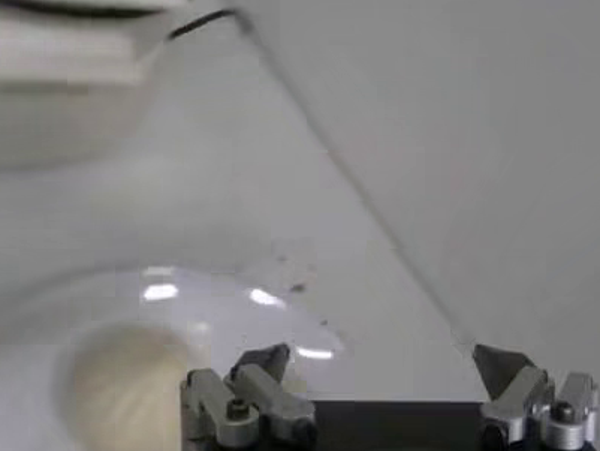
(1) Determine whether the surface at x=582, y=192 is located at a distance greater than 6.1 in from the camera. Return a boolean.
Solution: true
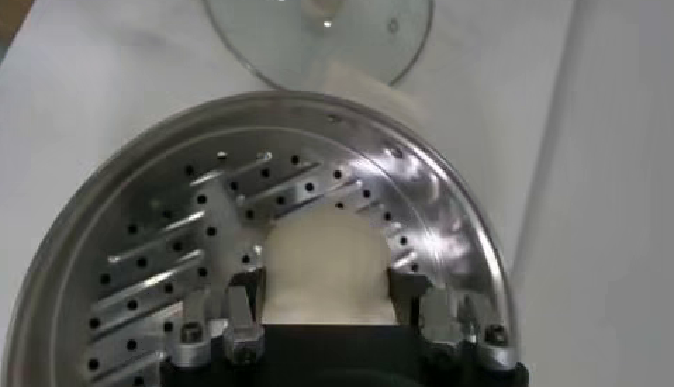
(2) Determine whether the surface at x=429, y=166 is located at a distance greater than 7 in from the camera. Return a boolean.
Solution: true
